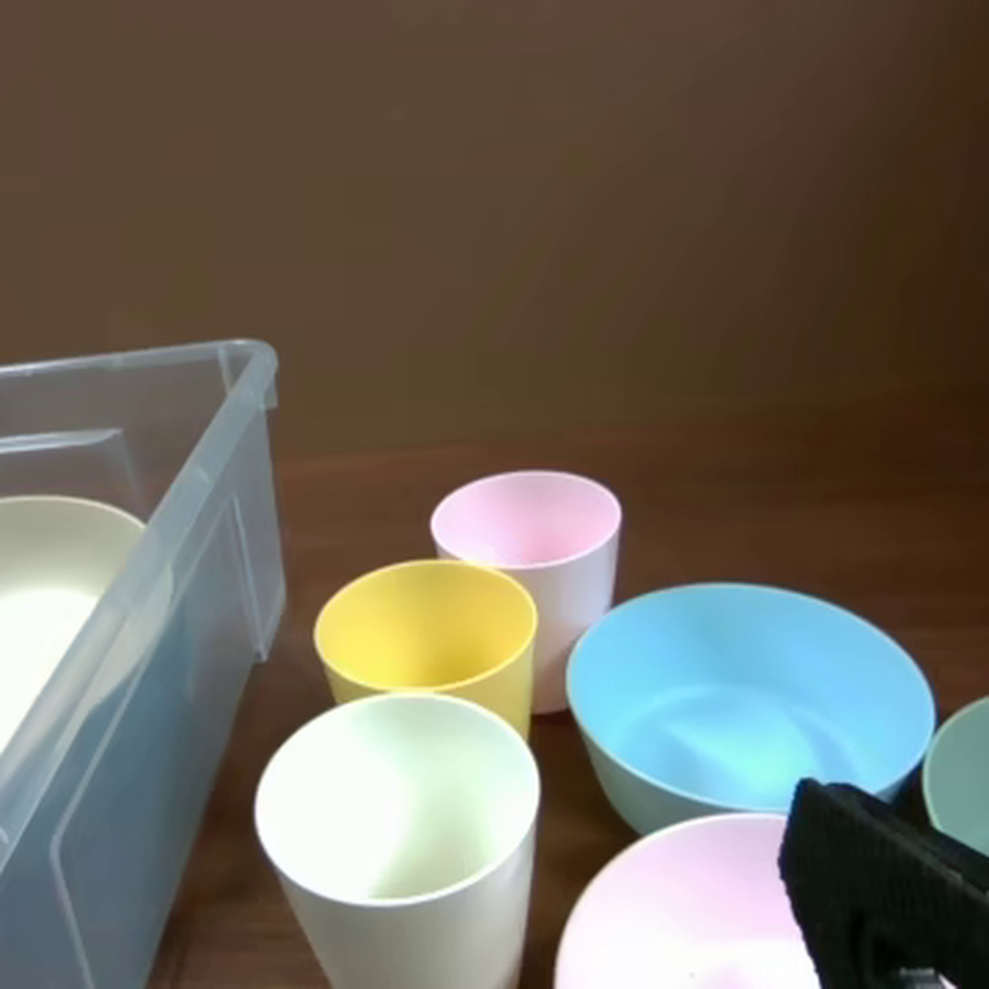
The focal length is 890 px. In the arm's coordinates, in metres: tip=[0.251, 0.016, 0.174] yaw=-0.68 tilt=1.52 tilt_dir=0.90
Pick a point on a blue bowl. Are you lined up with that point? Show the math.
Blue bowl: at (748, 690)
Going straight down, the gripper lands: below the picture
Offset right in the picture ≈ 0.124 m
Offset up in the picture ≈ 0.217 m
Picture right, in the arm's axes = (cos(yaw), sin(yaw)) = (cos(-0.68), sin(-0.68)) = (0.778, -0.629)
Picture up, in the arm's axes = (-sin(yaw), cos(yaw)) = (0.629, 0.778)
Move = offset right × picture right + offset up × picture up = 0.124 × (0.778, -0.629) + 0.217 × (0.629, 0.778) = (0.233, 0.091) m
New position = tip + move = (0.251, 0.016) + (0.233, 0.091) = (0.484, 0.107) m
Distance to move = √(0.233² + 0.091²) = 0.250 m
Lined up (within 0.02 m)? 0.250 ≥ 0.02, so no
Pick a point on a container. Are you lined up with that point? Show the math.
Container: at (130, 429)
Going straight down, the gripper lands: below the picture
Offset right in the picture ≈ -0.144 m
Offset up in the picture ≈ 0.350 m
Picture right, in the arm's axes = (cos(yaw), sin(yaw)) = (cos(-0.68), sin(-0.68)) = (0.778, -0.629)
Picture up, in the arm's axes = (-sin(yaw), cos(yaw)) = (0.629, 0.778)
Move = offset right × picture right + offset up × picture up = -0.144 × (0.778, -0.629) + 0.350 × (0.629, 0.778) = (0.108, 0.363) m
New position = tip + move = (0.251, 0.016) + (0.108, 0.363) = (0.359, 0.379) m
Distance to move = √(0.108² + 0.363²) = 0.379 m
Lined up (within 0.02 m)? 0.379 ≥ 0.02, so no
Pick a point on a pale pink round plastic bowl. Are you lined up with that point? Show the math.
Pale pink round plastic bowl: at (679, 921)
Going straight down, the gripper lands: below the picture
Offset right in the picture ≈ 0.064 m
Offset up in the picture ≈ 0.104 m
Picture right, in the arm's axes = (cos(yaw), sin(yaw)) = (cos(-0.68), sin(-0.68)) = (0.778, -0.629)
Picture up, in the arm's axes = (-sin(yaw), cos(yaw)) = (0.629, 0.778)
Move = offset right × picture right + offset up × picture up = 0.064 × (0.778, -0.629) + 0.104 × (0.629, 0.778) = (0.115, 0.041) m
New position = tip + move = (0.251, 0.016) + (0.115, 0.041) = (0.366, 0.057) m
Distance to move = √(0.115² + 0.041²) = 0.122 m
Lined up (within 0.02 m)? 0.122 ≥ 0.02, so no
